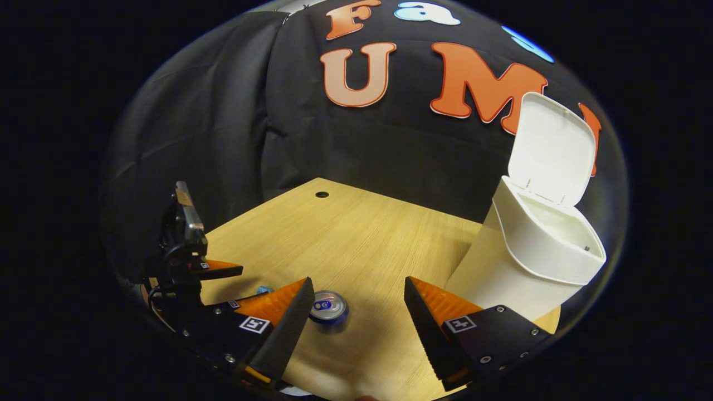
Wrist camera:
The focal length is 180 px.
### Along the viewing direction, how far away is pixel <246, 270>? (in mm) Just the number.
309

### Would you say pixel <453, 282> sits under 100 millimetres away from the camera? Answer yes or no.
No

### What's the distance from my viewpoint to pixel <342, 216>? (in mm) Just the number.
534

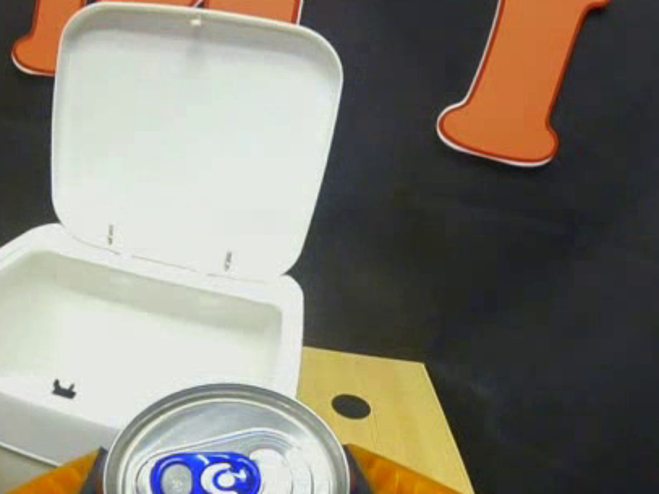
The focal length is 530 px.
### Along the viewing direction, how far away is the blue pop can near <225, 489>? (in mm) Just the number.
110

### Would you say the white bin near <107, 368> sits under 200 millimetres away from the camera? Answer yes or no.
No

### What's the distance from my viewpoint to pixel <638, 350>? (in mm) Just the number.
676

